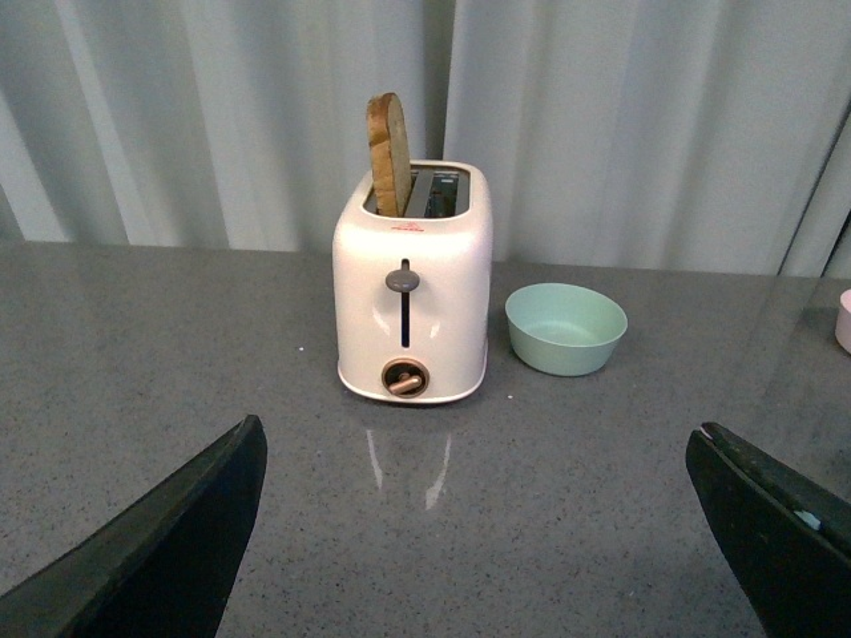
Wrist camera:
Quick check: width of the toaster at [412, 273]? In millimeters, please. 121mm
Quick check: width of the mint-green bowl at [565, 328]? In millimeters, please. 115mm
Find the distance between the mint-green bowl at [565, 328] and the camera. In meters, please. 0.584m
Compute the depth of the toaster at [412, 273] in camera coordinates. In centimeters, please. 37.9cm
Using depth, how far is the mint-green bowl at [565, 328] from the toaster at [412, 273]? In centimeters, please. 26.5cm
